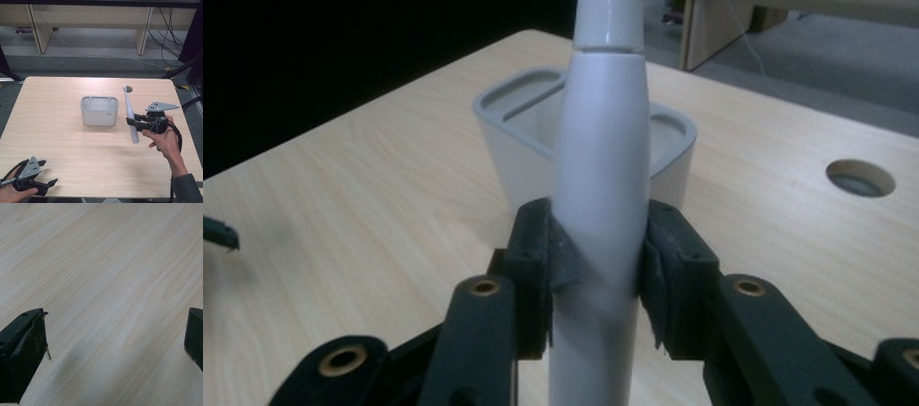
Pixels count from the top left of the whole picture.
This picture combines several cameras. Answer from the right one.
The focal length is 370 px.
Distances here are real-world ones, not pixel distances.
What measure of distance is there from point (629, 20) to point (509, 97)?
0.210 meters

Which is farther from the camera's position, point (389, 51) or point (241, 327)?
point (389, 51)

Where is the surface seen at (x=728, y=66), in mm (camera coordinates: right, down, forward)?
(800, -643, 1732)

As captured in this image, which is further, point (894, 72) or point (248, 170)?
point (894, 72)

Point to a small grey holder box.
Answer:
[519, 127]

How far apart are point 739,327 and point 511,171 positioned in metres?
0.222

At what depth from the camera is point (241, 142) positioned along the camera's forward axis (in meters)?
0.629

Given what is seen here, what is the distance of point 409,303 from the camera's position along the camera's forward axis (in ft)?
0.930

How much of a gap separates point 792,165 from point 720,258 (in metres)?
0.135

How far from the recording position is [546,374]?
9.22 inches

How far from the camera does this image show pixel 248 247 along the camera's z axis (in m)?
0.347

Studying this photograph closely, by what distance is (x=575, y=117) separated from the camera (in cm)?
8.3

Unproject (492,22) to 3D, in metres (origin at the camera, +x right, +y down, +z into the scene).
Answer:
(-0.193, -0.513, 1.044)

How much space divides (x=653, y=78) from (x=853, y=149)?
0.234m

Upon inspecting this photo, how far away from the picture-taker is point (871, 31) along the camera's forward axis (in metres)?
1.799

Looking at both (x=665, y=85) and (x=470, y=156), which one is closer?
(x=470, y=156)

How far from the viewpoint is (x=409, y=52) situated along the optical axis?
34.22 inches

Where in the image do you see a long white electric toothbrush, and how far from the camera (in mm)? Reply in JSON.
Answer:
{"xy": [601, 203], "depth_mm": 84}

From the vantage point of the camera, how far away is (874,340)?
8.87 inches
